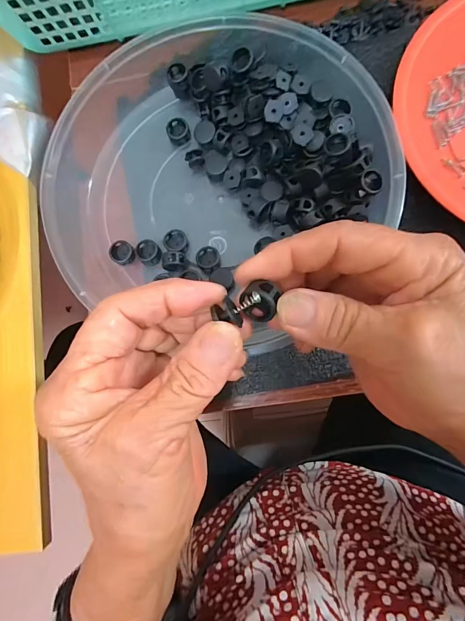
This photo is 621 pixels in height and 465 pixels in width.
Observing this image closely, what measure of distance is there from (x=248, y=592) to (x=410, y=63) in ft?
1.279

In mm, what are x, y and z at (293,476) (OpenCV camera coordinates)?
(58, 157, 320)

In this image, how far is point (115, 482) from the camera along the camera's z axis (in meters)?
0.121

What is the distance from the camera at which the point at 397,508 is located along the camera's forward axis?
0.271 metres

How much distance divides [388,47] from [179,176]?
0.625 feet

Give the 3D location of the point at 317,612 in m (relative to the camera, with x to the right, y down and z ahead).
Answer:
(0.051, 0.181, 0.203)

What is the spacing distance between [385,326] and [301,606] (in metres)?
0.193

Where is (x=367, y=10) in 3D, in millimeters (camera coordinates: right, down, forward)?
(109, -242, 273)

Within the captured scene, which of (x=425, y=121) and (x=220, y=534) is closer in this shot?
(x=425, y=121)

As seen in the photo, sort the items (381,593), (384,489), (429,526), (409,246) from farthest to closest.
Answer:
(384,489) → (429,526) → (381,593) → (409,246)

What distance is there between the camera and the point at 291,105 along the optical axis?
0.229 metres

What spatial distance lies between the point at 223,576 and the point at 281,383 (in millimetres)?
162

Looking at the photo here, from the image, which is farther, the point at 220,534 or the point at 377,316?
the point at 220,534

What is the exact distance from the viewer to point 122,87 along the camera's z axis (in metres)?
0.291

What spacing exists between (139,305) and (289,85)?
0.205 metres

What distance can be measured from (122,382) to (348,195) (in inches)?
7.66

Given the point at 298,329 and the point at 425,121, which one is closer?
the point at 298,329

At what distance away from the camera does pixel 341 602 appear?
8.10 inches

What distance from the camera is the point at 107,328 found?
132mm

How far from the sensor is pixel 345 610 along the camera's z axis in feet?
0.663

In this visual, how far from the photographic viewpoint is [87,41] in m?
0.287

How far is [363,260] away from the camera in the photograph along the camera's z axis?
0.138 metres

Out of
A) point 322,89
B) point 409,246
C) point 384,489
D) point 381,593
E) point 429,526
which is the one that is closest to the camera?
point 409,246
